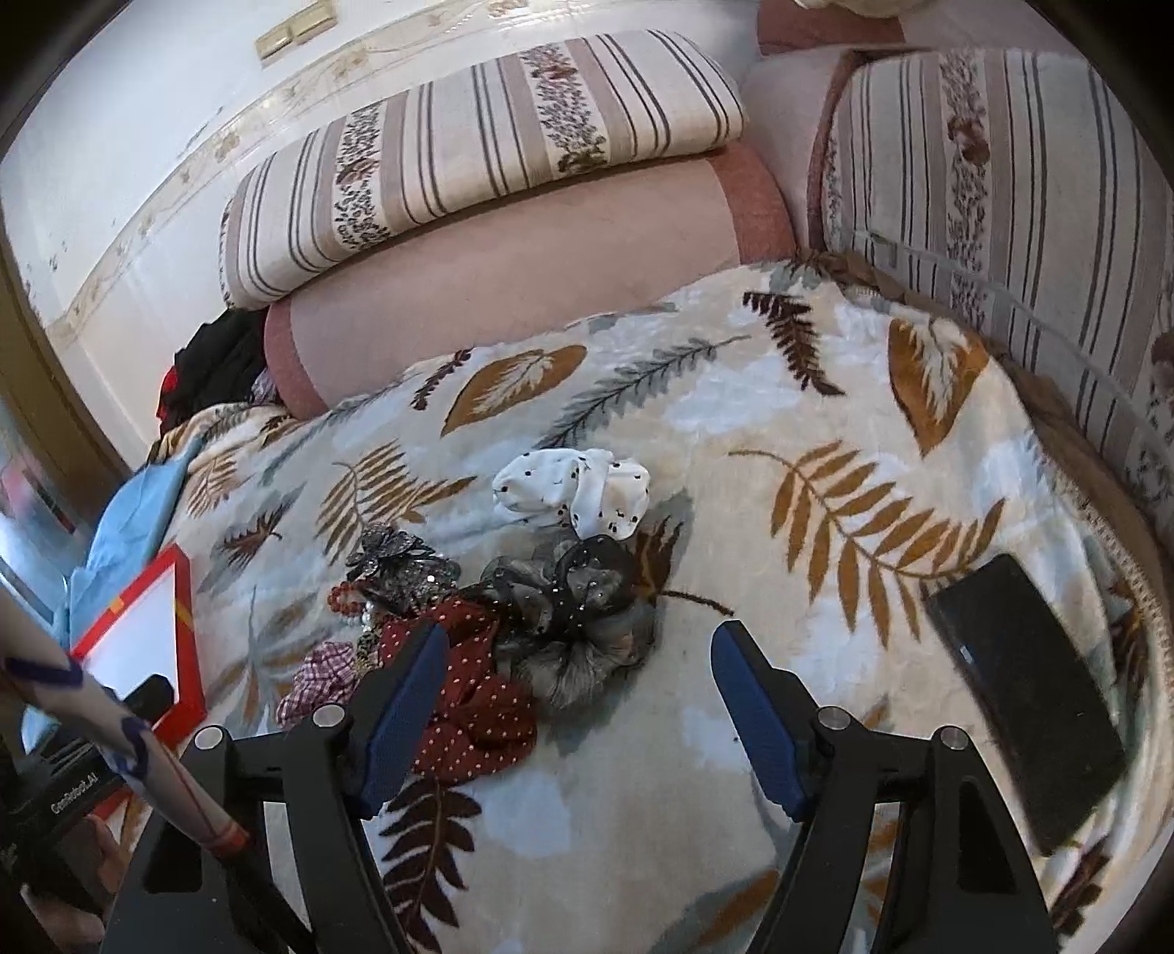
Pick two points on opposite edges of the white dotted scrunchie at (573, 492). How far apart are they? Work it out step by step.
Real size ≈ 8.8 cm
Edge pixels: (492, 491), (649, 494)
Apparent size = √((649 − 492)² + (494 − 491)²) = 157 px
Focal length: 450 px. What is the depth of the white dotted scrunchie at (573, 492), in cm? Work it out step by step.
Depth = focal length × real size ÷ apparent size = 450 × 8.8 ÷ 157 = 25.2 cm
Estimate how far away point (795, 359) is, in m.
0.35
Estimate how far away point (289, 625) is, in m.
0.29
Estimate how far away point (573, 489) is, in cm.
23.8
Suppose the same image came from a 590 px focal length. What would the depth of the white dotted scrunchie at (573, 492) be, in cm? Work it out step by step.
Depth = focal length × real size ÷ apparent size = 590 × 8.8 ÷ 157 = 33.1 cm
